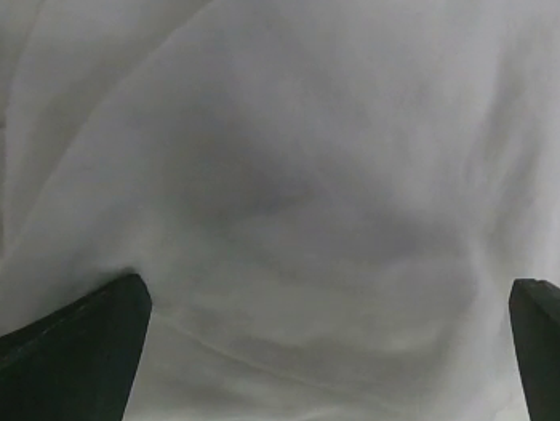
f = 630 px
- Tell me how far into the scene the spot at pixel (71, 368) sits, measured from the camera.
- About 11.2 cm from the camera.
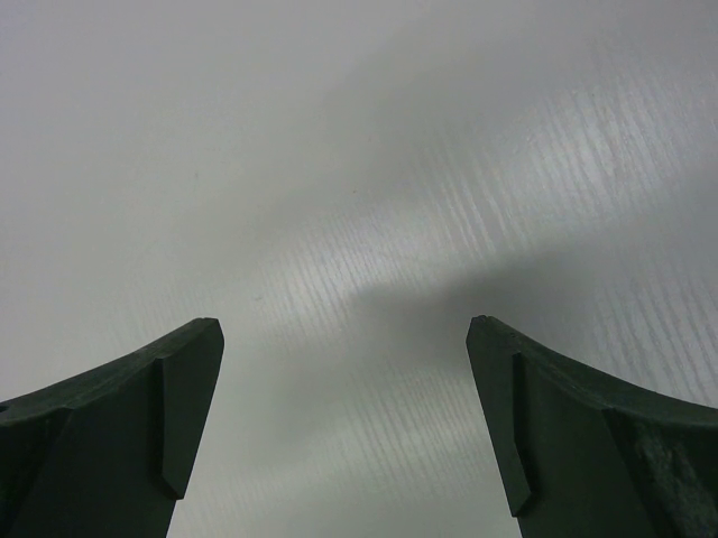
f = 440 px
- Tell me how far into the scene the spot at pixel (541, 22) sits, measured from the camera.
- About 16.5 cm from the camera.
